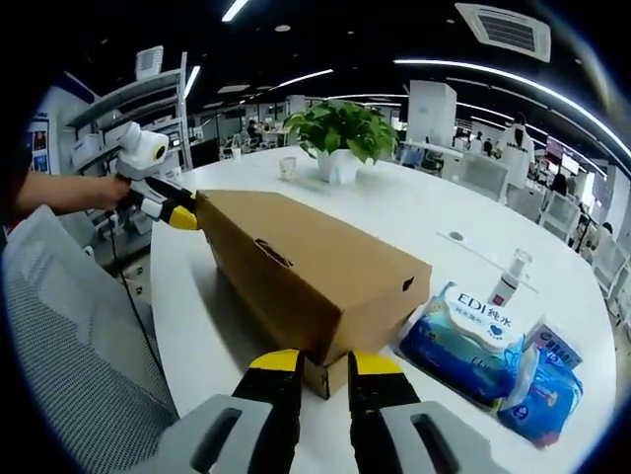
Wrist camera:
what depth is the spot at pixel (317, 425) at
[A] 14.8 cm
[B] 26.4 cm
A
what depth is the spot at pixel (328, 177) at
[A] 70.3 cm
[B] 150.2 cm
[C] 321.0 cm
A
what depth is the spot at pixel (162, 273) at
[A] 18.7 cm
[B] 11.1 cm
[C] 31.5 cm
C
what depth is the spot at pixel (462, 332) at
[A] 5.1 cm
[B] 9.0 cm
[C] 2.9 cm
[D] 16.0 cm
D
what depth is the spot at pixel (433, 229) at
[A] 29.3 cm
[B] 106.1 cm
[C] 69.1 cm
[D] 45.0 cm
D
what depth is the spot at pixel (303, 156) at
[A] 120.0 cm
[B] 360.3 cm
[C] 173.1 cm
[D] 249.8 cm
A
